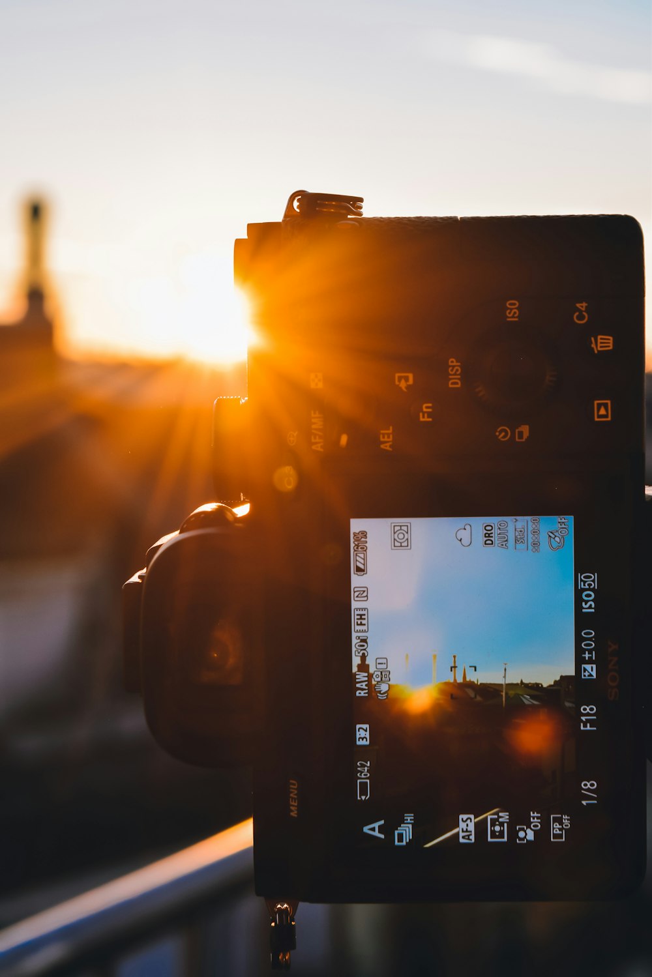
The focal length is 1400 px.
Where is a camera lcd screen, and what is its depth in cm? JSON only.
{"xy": [464, 679], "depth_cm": 26.3}
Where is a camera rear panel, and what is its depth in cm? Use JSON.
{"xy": [446, 554], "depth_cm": 26.3}
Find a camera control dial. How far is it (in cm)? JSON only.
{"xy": [513, 371], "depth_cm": 26.3}
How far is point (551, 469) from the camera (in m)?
0.263
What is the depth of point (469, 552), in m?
0.263
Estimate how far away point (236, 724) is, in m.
0.269
